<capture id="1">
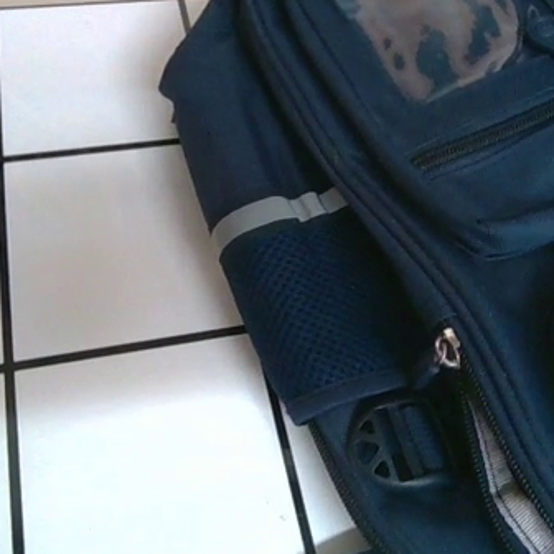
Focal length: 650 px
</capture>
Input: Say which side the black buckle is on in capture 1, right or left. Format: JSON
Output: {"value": "right"}
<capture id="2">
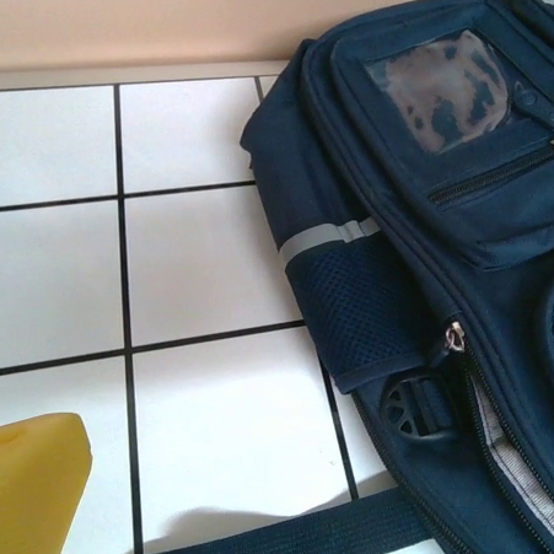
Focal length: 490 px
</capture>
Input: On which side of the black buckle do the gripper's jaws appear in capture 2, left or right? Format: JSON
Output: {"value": "left"}
